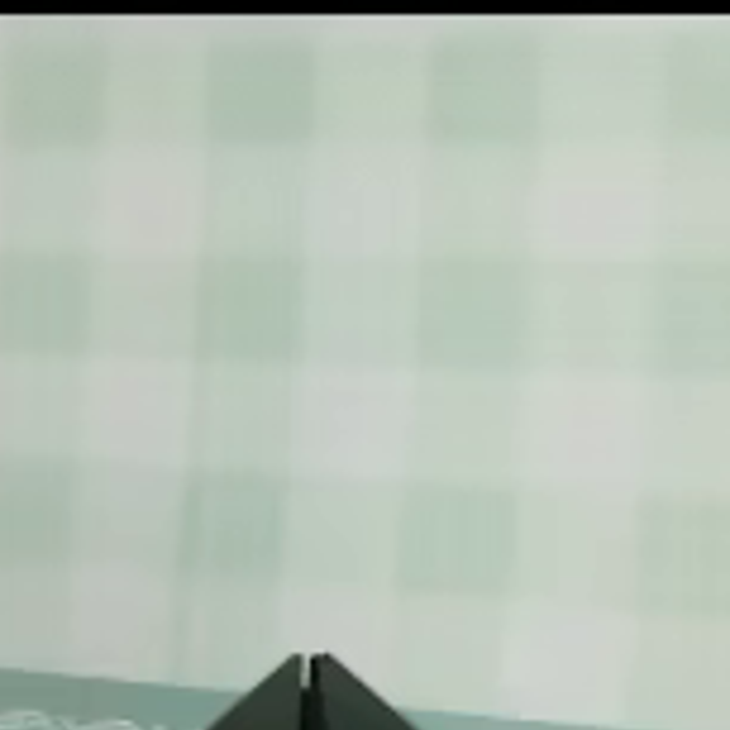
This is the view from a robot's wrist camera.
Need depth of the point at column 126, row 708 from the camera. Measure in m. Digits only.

0.399

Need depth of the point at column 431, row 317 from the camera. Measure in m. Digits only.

0.399

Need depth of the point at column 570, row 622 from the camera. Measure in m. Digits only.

0.380

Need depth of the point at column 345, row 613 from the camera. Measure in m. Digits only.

0.391

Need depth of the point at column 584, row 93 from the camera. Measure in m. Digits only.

0.401

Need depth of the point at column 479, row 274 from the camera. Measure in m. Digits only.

0.399

